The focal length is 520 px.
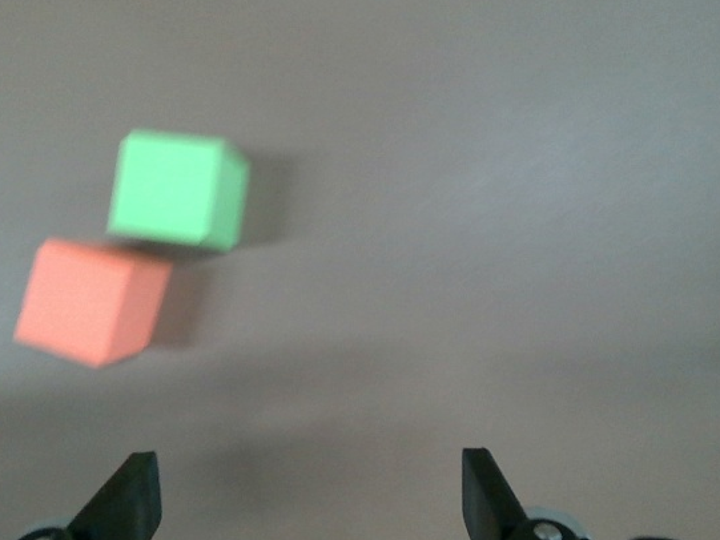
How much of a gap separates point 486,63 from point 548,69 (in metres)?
0.042

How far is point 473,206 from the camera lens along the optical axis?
0.352 m

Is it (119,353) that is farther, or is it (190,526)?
(190,526)

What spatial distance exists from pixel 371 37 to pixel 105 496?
0.328m

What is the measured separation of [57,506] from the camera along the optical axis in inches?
14.57

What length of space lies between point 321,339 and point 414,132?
0.157 meters

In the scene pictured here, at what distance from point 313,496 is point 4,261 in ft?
0.937

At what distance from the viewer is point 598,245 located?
1.138 feet

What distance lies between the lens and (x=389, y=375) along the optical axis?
355 mm

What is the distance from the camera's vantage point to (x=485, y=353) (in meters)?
0.351

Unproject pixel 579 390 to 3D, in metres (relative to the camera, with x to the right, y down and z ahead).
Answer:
(0.147, 0.081, 0.347)

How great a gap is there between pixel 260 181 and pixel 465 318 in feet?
0.562

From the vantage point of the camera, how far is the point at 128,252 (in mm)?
366

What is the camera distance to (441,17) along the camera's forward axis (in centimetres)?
35.4

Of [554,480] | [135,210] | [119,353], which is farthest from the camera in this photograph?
[554,480]

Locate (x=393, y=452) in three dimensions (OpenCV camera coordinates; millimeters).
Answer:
(23, 126, 355)

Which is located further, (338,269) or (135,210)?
(338,269)

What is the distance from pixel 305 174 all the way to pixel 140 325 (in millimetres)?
153

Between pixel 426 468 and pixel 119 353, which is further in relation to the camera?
pixel 426 468

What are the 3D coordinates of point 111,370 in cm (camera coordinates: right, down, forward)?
(-18.1, 7.3, 36.8)

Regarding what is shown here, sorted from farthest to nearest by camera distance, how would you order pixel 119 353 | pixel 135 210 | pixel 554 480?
pixel 554 480 → pixel 119 353 → pixel 135 210

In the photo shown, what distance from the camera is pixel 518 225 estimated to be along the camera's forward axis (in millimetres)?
350

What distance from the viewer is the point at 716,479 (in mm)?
342
